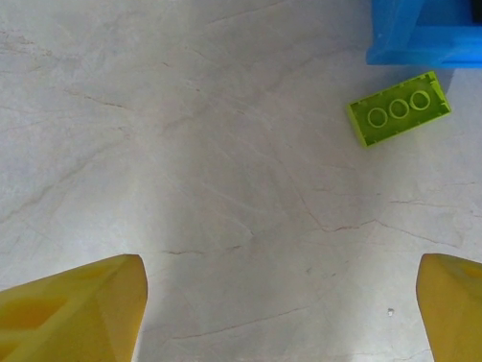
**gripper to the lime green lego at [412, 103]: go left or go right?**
right

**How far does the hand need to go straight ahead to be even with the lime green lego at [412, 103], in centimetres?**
16.5cm

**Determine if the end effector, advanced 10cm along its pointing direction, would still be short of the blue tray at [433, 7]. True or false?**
true

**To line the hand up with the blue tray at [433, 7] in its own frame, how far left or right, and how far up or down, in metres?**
right: 0.110m, up: 0.036m

